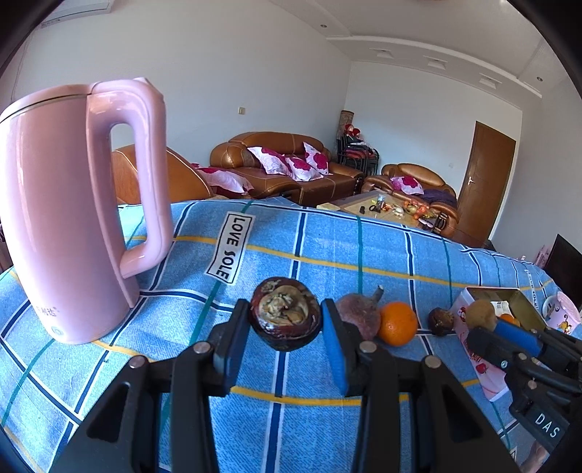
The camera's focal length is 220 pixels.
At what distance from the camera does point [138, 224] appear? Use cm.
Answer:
27.6 centimetres.
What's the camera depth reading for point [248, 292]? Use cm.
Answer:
22.4 centimetres.
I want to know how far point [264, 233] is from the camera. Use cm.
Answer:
26.6 centimetres.
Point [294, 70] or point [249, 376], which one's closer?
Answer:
Point [249, 376].
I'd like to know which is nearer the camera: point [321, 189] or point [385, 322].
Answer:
Point [385, 322].
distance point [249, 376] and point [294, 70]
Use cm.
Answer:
349.5 centimetres.
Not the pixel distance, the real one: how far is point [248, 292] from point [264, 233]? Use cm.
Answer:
7.6 centimetres.
